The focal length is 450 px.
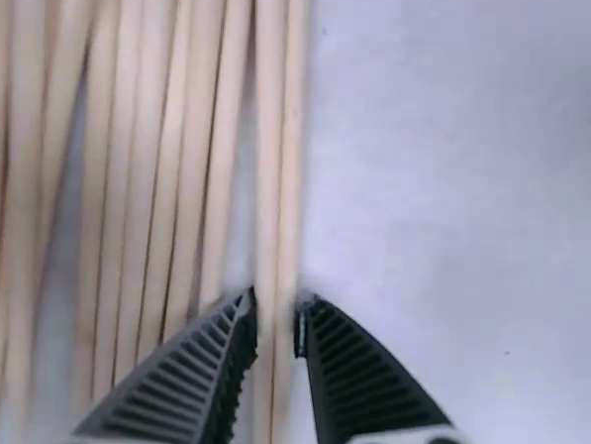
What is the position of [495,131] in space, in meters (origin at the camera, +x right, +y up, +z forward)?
(0.056, 0.025, 0.128)

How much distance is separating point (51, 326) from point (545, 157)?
0.163 metres

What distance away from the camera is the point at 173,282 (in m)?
0.143

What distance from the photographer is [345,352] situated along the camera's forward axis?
129 mm

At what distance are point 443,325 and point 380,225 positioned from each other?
42 mm

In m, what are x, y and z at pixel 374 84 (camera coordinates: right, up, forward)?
(0.022, 0.037, 0.124)

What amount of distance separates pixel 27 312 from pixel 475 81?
0.493 ft

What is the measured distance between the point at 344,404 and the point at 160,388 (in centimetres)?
4.6

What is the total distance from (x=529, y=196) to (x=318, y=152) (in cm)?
6.3

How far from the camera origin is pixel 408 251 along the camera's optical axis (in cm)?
14.0

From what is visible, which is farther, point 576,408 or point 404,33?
point 576,408

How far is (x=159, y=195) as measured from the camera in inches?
5.77

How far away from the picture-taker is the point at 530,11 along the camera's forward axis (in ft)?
0.388

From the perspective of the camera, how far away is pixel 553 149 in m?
0.130

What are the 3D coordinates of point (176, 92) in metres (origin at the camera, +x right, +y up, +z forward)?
(-0.038, 0.041, 0.142)

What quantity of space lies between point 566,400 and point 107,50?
0.197m

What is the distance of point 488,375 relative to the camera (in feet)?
0.521

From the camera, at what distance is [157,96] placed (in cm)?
14.1

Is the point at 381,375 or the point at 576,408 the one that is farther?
the point at 576,408

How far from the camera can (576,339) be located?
15.3 centimetres
